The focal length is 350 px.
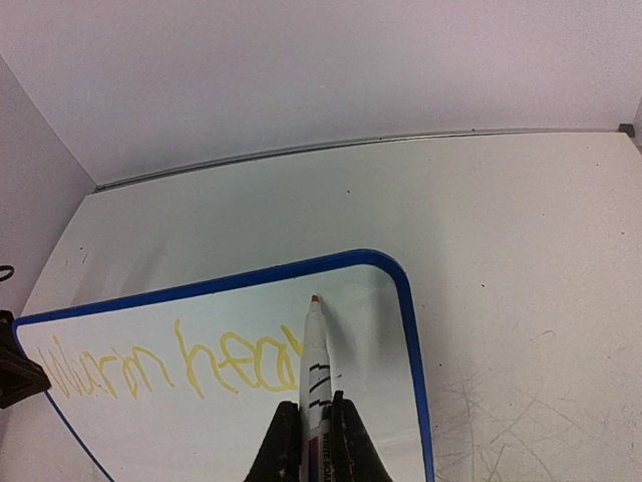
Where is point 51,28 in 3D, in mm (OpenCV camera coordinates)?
(-470, -379, 411)

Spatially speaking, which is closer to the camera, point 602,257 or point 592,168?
point 602,257

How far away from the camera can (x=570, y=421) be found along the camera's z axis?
214mm

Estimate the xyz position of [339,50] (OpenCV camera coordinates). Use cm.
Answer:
(3.5, -26.6, 43.5)

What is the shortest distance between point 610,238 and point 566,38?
28.1 centimetres

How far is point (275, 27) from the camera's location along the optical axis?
41.7cm

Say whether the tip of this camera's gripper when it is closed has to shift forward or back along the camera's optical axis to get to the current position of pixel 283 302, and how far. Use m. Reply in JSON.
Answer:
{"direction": "forward", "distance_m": 0.063}

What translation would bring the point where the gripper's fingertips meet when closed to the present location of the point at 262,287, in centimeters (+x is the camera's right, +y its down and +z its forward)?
(-2.6, -3.0, 6.2)

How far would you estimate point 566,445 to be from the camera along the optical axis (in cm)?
20.3

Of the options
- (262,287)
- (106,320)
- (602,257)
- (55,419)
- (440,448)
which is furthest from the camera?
(55,419)

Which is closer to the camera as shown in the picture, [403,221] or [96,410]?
[96,410]

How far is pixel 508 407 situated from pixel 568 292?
13.6 cm

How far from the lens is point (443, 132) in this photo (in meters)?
0.512

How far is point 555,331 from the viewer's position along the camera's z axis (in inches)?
10.56

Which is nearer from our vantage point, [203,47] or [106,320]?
[106,320]

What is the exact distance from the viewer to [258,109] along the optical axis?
0.537m

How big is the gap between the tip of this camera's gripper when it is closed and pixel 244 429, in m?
0.122

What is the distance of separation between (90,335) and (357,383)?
0.551 ft

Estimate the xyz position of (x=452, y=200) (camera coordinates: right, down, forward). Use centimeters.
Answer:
(17.1, -5.0, 40.3)

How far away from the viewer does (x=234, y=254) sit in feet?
1.467

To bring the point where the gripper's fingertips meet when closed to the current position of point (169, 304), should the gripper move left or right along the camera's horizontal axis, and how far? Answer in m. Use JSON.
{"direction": "left", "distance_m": 0.078}

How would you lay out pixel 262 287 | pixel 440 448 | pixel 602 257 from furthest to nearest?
1. pixel 602 257
2. pixel 440 448
3. pixel 262 287

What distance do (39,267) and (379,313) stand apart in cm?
76.2

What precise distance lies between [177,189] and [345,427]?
59.4cm

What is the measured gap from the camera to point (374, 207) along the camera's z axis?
1.410 ft

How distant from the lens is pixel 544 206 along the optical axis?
356 millimetres

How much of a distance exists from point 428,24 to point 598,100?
30.7 cm
